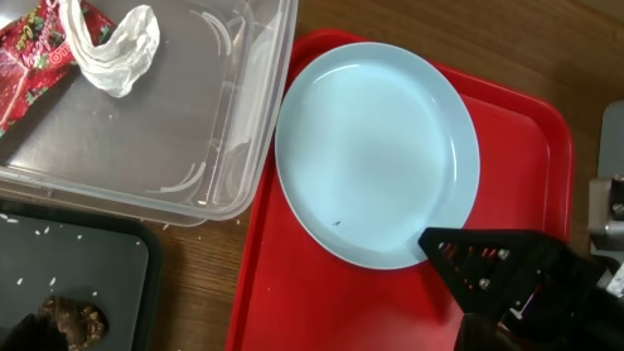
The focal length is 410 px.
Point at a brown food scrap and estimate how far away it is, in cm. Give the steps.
Pixel: (78, 317)
Edges: (54, 295), (96, 342)
Size in the image = sqrt((96 - 54)^2 + (342 - 295)^2) = 63 px
True size ≈ 4.3 cm
Depth = focal length * true size / size in the image = 410 * 4.3 / 63 = 28.0 cm
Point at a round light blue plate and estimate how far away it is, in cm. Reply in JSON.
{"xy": [378, 164], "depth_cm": 34.8}
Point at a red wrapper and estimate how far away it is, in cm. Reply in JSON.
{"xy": [25, 61], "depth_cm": 27.2}
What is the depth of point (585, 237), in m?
0.40
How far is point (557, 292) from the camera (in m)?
0.23
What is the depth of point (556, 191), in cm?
38.8
